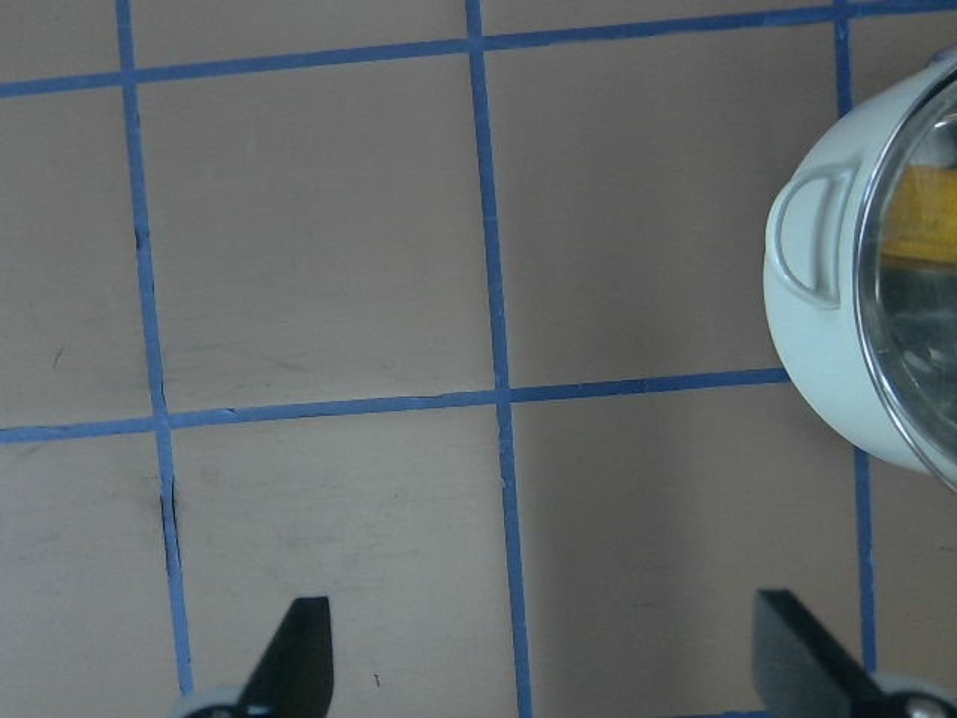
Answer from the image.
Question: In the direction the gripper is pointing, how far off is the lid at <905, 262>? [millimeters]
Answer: About 241 millimeters along the axis.

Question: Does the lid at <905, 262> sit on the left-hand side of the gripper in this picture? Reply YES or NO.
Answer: NO

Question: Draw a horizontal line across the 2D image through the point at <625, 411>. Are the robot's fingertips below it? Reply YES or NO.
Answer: YES.

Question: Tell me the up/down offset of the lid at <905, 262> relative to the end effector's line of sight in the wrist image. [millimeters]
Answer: A correction of 89 millimeters up.

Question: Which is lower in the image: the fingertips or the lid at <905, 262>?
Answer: The fingertips are lower in the image.

